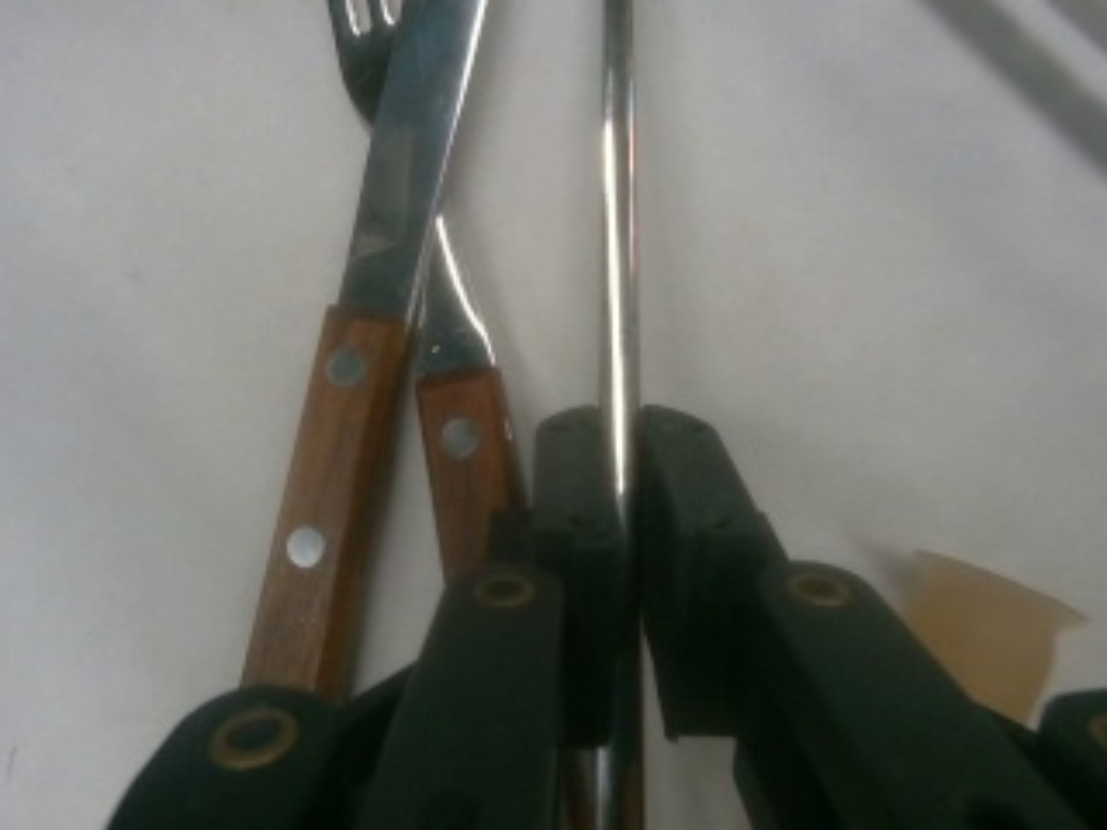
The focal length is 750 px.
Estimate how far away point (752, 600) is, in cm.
6.9
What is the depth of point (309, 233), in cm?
13.1
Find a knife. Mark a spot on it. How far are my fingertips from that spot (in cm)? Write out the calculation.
Where the fingertips would meet: pixel (611, 459), depth ≈ 11.2 cm
Knife: pixel (306, 624), depth ≈ 11.2 cm
Forward = object depth - fingertip depth = 11.2 - 11.2 = 0.0 cm
Right of the fingertips ≈ -4.5 cm
Down from the fingertips ≈ 2.5 cm
Straight-line distance = sqrt(forward^2 + right^2 + down^2) = sqrt(0.0^2 + (-4.5)^2 + 2.5^2) = 5.1 cm
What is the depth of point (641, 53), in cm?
12.5
